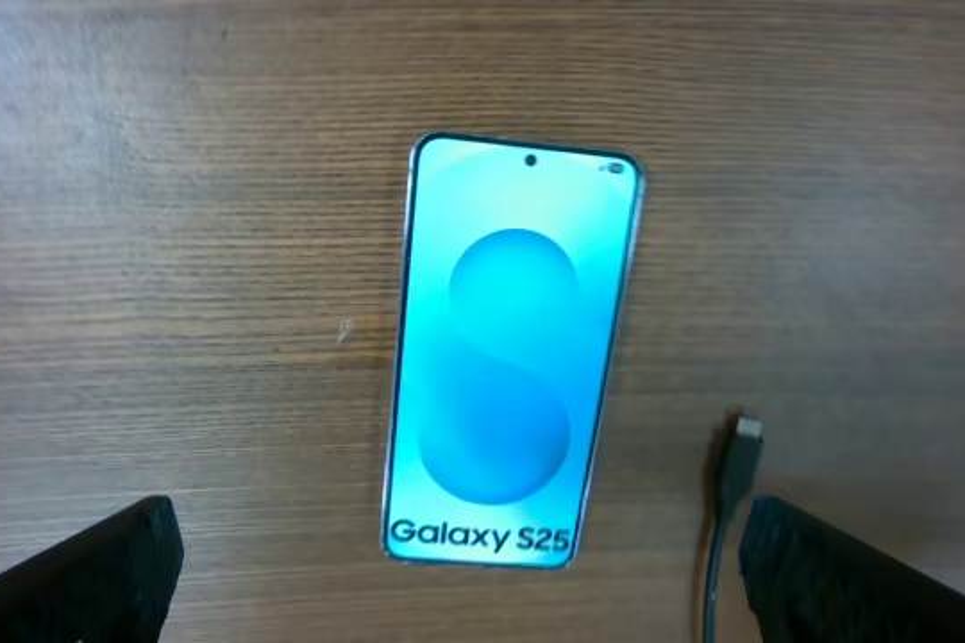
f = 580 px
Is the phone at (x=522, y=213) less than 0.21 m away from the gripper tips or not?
Yes

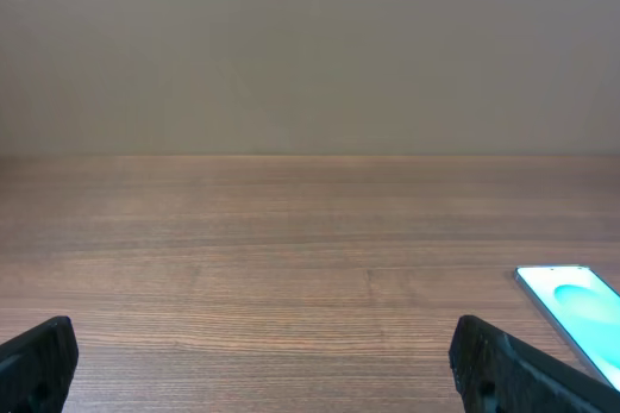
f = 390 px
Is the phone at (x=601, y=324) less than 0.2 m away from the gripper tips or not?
No

